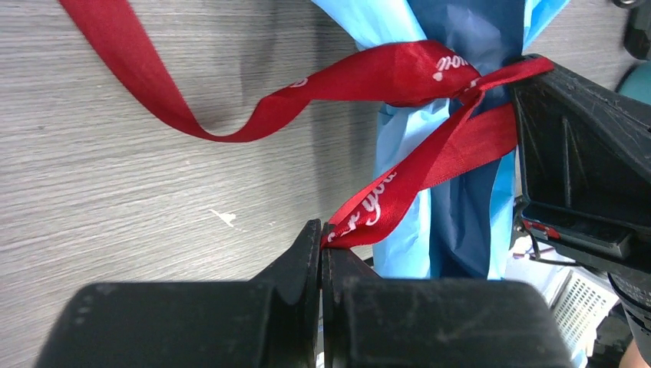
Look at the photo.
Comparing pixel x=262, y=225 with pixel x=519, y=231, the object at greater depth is pixel x=519, y=231.
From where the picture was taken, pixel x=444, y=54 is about 14.8cm away.
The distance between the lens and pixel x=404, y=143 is 17.5cm.
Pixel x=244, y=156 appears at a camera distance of 22.8cm.
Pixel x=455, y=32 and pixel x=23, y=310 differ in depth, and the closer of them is pixel x=455, y=32.
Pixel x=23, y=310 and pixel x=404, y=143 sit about 24.2cm from each other.
